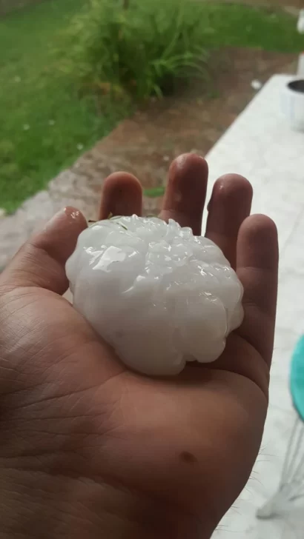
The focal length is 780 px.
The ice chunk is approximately 6.6 cm in width.
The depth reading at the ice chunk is 29.1 cm.
